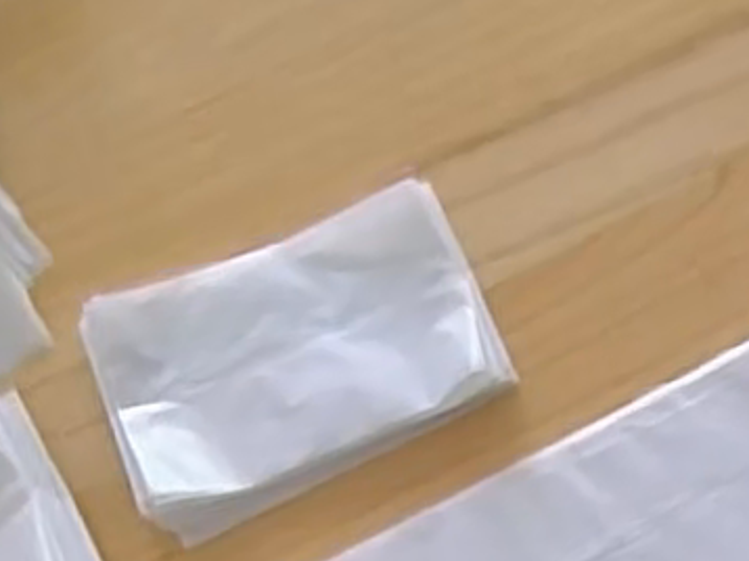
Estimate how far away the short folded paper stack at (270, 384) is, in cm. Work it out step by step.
Opposite edges: (113, 431), (482, 292)
Physical size: about 13.5 cm
Size in the image = sqrt((482 - 113)^2 + (431 - 292)^2) = 394 px
Focal length: about 1430 px
Distance from the camera = focal length * physical size / size in the image = 1430 * 13.5 / 394 = 49.0 cm
